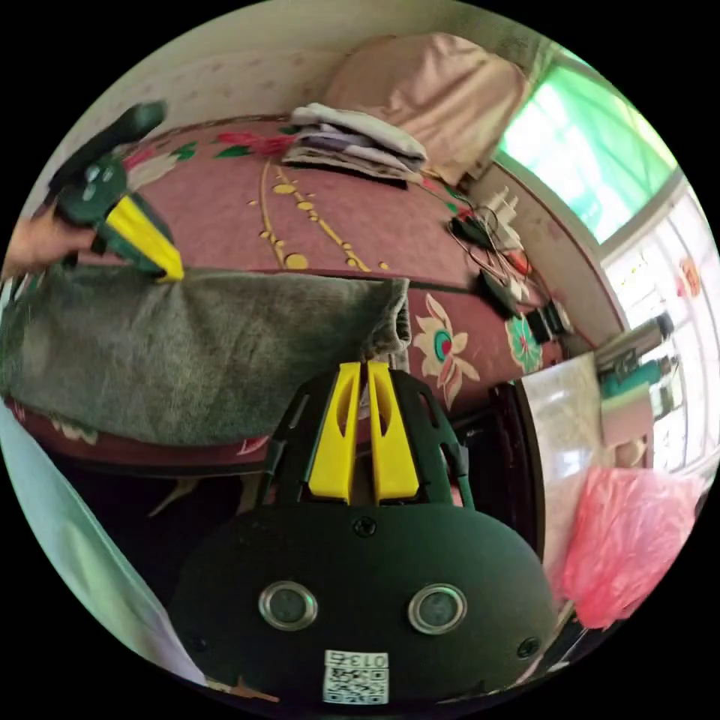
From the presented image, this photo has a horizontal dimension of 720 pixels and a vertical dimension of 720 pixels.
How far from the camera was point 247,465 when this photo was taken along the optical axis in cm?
20.6

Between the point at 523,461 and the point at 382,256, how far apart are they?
387 millimetres

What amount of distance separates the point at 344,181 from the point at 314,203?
19.0 centimetres

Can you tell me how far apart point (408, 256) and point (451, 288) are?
0.109 m

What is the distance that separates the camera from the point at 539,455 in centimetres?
16.5

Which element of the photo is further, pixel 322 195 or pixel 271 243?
pixel 322 195

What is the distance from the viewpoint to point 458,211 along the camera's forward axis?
61.5 centimetres

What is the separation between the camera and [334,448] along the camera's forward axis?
72 mm

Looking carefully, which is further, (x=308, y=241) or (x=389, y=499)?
(x=308, y=241)

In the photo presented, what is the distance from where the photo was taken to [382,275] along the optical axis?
0.342m

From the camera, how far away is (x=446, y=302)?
374 mm

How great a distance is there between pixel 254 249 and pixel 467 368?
1.338 ft

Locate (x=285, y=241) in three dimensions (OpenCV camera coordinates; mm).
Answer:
(-128, -209, 306)

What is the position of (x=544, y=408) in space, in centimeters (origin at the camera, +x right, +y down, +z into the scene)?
(21.5, 5.0, 18.8)

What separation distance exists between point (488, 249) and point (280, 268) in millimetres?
612

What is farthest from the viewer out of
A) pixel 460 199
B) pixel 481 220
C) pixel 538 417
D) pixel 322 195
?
pixel 460 199

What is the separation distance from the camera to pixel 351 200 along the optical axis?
412 mm

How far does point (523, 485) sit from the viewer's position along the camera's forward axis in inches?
7.11

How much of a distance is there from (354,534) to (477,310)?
0.468 m

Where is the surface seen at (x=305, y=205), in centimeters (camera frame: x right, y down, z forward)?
(-11.7, -33.3, 35.8)

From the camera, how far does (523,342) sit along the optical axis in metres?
0.444

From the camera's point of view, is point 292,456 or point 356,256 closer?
point 292,456

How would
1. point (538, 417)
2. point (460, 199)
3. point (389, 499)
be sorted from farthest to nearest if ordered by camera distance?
point (460, 199)
point (538, 417)
point (389, 499)
